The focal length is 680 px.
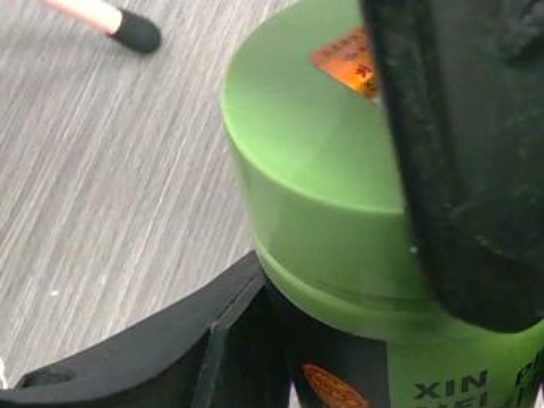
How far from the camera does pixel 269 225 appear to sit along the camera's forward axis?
0.09 m

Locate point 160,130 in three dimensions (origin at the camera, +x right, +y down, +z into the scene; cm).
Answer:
(-5.7, -4.0, 38.8)

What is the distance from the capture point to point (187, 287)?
354 mm

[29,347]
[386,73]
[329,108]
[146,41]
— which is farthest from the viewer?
[146,41]

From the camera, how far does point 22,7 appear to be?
441mm

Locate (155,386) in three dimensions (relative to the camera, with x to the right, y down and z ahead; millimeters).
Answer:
(-11, 19, 76)

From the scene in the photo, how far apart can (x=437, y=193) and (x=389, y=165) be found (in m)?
0.02

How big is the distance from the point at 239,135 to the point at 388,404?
0.05 metres

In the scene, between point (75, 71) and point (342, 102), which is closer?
point (342, 102)

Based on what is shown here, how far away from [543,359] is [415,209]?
0.07m

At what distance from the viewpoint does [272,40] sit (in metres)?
0.10

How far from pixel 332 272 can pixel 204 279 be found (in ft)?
0.90

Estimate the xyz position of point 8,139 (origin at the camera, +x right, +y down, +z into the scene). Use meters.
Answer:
(-0.139, -0.036, 0.411)

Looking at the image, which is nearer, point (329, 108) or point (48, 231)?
point (329, 108)

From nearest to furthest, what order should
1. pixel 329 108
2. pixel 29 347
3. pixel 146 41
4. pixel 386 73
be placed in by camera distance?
1. pixel 386 73
2. pixel 329 108
3. pixel 29 347
4. pixel 146 41

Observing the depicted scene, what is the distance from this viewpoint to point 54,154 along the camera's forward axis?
400 millimetres

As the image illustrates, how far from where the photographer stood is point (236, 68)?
9.4cm

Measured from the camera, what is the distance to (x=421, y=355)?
3.66 inches

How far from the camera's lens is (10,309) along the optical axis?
0.38m

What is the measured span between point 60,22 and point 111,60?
0.04 meters

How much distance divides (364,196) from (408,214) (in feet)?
0.04

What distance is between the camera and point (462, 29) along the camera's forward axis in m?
0.05
